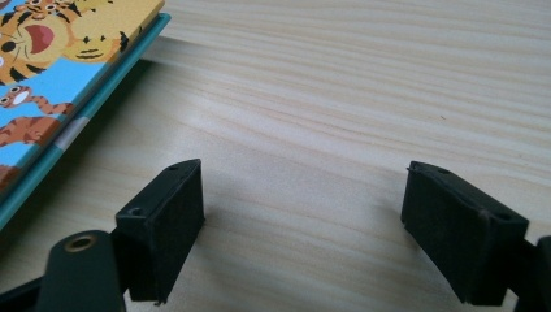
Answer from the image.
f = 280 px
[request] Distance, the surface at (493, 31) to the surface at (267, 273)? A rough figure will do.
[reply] 18 cm
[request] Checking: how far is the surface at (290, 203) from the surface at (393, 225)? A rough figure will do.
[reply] 4 cm
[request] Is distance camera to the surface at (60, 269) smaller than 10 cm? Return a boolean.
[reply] True
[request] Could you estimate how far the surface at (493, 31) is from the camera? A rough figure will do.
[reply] 15 cm
